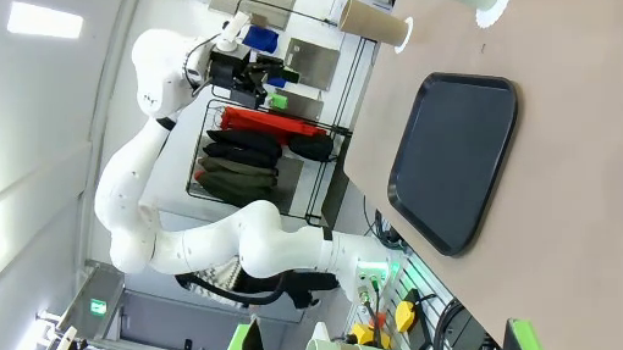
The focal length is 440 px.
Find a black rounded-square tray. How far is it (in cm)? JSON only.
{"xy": [452, 154], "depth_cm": 68.7}
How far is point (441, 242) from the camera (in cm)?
65.0
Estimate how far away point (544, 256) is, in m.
0.451
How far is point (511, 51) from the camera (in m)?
0.584
